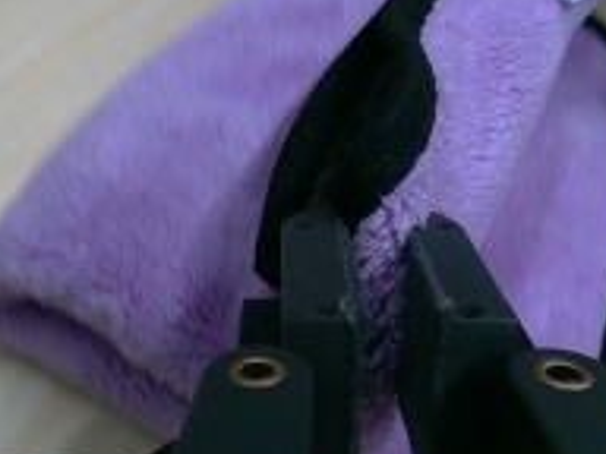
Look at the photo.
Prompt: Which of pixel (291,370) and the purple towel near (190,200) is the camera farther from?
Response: the purple towel near (190,200)

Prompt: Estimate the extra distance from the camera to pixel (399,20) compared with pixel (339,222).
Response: ~0.043 meters

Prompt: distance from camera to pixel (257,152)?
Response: ~0.175 meters

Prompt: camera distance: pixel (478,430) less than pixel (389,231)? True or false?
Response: true

